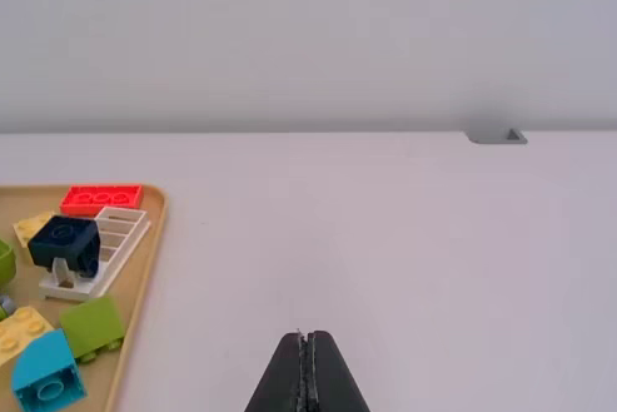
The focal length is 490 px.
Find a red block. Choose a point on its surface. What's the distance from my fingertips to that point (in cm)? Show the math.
Where the fingertips would meet: pixel (302, 360), depth ≈ 9.5 cm
Red block: pixel (86, 199), depth ≈ 43.3 cm
Forward = object depth - fingertip depth = 43.3 - 9.5 = 33.8 cm
Right of the fingertips ≈ -19.0 cm
Down from the fingertips ≈ -1.9 cm
Straight-line distance = √(forward² + right² + down²) = √(33.8² + (-19.0)² + (-1.9)²) = 38.8 cm
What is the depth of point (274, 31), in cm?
53.3
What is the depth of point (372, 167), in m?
0.50
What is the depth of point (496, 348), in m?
0.32
